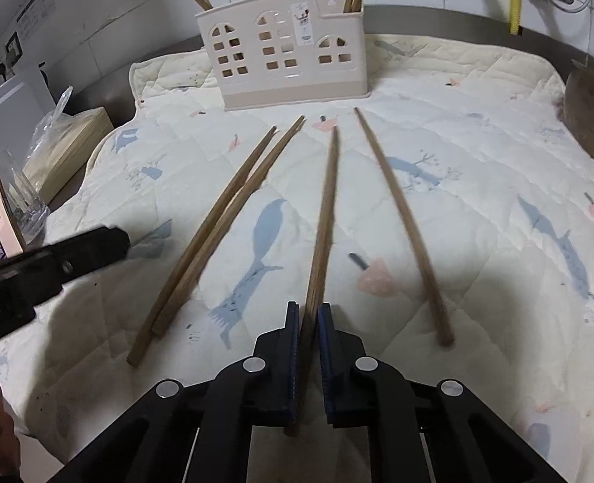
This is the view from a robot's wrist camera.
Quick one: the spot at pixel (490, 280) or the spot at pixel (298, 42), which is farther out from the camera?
the spot at pixel (298, 42)

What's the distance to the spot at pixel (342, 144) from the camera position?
22.8 cm

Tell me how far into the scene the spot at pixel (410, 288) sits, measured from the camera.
13.1 cm

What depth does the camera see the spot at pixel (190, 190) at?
22.6 cm

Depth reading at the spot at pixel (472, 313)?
11.4 cm

